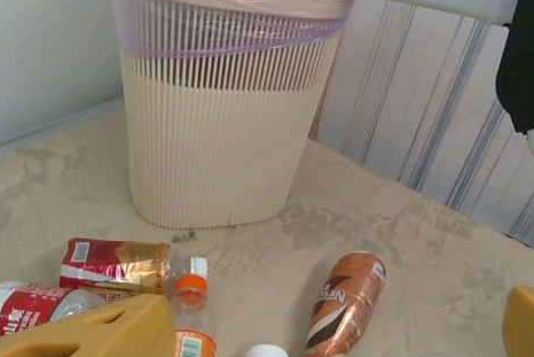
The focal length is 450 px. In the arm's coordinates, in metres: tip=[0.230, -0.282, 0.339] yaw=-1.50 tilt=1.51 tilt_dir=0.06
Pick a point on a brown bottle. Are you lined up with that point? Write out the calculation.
Brown bottle: pixel (352, 289)
Going straight down, the gripper lands: below the picture
Error right in the picture ≈ 0.079 m
Error up in the picture ≈ 0.255 m
Picture right, in the arm's axes = (cos(yaw), sin(yaw)) = (cos(-1.50), sin(-1.50)) = (0.071, -0.997)
Picture up, in the arm's axes = (-sin(yaw), cos(yaw)) = (0.997, 0.071)
Move = error right × picture right + error up × picture up = 0.079 × (0.071, -0.997) + 0.255 × (0.997, 0.071) = (0.260, -0.061) m
Target = tip + move = (0.230, -0.282) + (0.260, -0.061) = (0.490, -0.343) m
Length of the move = √(0.260² + (-0.061)²) = 0.267 m
Lined up (within 0.02 m)? 0.267 ≥ 0.02, so no
